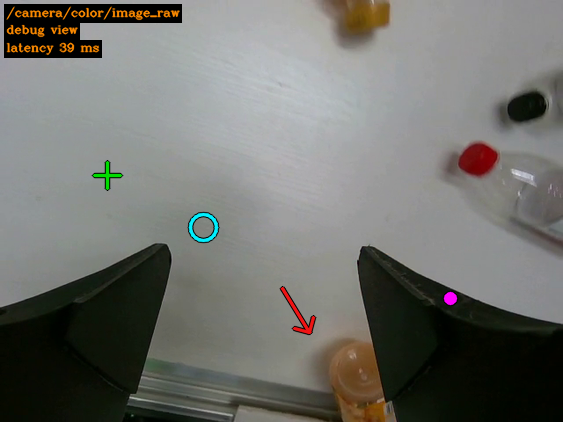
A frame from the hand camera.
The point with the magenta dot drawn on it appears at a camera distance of 3.4 inches.
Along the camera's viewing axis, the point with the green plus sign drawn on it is 12.2 inches out.
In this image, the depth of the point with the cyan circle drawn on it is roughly 13.0 inches.
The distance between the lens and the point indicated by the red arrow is 14.2 inches.
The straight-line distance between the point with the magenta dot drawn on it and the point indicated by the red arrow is 11.5 inches.
